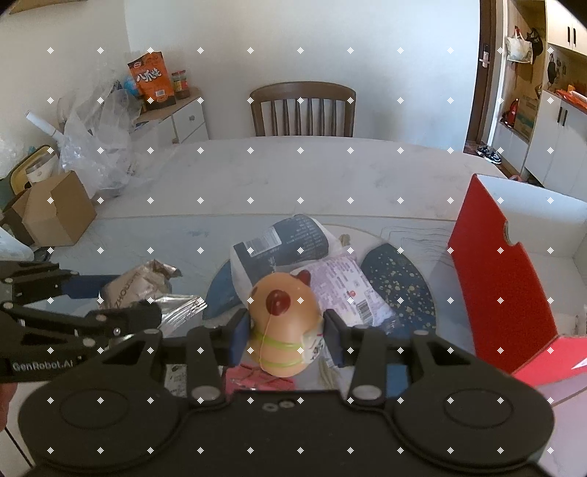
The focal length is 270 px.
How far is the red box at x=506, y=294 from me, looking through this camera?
17.8 centimeters
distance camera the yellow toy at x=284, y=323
12.6 centimeters
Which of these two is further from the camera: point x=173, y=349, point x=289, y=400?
point x=173, y=349
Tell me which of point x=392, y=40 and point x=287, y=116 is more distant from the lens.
point x=287, y=116
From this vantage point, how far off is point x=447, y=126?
105.4 centimeters
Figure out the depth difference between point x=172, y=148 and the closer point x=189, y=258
27.1 centimeters
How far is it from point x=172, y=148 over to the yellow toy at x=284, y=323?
62.9 centimeters
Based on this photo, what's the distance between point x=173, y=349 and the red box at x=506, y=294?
24.5 centimeters
